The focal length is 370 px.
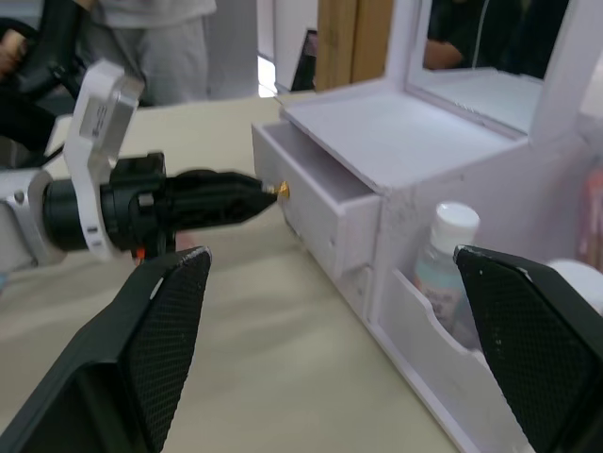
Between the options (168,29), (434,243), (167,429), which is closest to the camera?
(167,429)

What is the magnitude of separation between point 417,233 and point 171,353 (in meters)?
0.182

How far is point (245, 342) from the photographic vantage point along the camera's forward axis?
0.869ft

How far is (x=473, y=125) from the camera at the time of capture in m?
0.279

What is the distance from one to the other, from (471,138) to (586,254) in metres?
0.106

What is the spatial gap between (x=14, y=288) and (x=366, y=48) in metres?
0.574

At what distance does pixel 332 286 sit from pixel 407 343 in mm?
96

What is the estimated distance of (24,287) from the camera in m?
0.301

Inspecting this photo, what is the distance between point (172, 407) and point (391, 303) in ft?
0.605

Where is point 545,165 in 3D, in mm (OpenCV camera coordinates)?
(169, -40, 253)

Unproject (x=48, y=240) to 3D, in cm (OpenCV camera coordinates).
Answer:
(-16.1, 1.0, 23.1)

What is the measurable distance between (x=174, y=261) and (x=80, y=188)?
167 millimetres

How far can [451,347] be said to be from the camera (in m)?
0.192

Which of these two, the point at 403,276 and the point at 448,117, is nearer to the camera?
the point at 403,276

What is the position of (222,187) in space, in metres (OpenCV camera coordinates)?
(-0.052, -0.024, 0.244)

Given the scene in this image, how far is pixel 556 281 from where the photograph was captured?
0.072 meters

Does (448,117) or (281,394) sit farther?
(448,117)

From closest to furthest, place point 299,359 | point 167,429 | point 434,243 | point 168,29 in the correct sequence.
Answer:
point 167,429
point 434,243
point 299,359
point 168,29

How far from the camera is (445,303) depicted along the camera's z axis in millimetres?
211

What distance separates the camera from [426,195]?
8.46 inches

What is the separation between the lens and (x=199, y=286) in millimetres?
93

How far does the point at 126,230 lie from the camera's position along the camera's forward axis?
0.228 m
